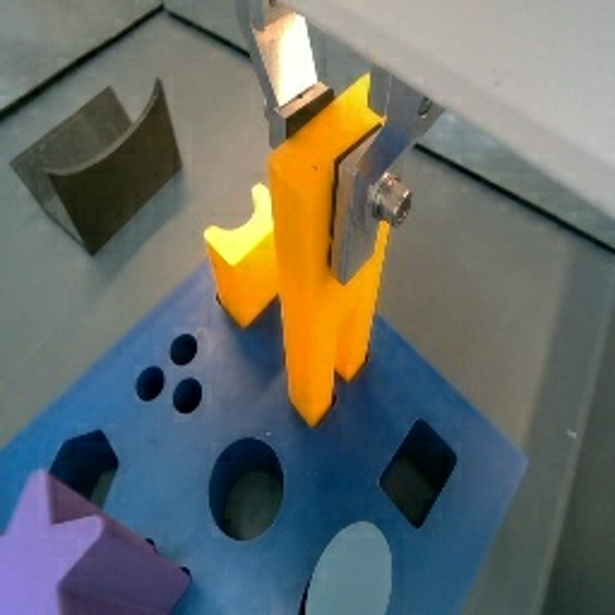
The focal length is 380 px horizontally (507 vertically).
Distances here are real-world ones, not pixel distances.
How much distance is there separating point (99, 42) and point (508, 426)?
1.956 ft

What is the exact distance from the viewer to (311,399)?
207 mm

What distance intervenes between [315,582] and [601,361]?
0.276m

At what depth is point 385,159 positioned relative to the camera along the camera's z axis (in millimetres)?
111

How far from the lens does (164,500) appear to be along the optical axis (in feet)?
0.686

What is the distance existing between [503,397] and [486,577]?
0.099m

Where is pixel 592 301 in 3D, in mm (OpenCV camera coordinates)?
(250, -5, 319)

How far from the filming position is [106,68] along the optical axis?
0.498 metres

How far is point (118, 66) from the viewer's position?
499 millimetres

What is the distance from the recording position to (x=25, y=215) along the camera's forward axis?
1.250 feet

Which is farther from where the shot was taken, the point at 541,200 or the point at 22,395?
the point at 541,200

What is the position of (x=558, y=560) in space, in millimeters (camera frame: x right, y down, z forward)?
(160, 117, 230)

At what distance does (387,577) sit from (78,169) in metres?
0.329

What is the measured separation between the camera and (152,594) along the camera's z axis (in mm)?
153

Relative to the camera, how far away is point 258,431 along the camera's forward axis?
22.6 cm

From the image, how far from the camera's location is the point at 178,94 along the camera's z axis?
1.531 ft

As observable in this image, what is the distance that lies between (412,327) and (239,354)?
14.8 centimetres

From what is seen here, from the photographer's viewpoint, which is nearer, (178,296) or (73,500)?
(73,500)

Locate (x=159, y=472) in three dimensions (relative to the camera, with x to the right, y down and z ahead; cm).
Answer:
(-8.1, 7.0, 21.6)

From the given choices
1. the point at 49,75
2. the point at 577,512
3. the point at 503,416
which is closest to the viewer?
the point at 577,512

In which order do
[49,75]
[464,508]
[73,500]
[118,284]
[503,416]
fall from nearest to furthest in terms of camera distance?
[73,500], [464,508], [503,416], [118,284], [49,75]

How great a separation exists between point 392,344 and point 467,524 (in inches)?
3.57

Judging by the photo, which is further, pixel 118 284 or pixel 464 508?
pixel 118 284
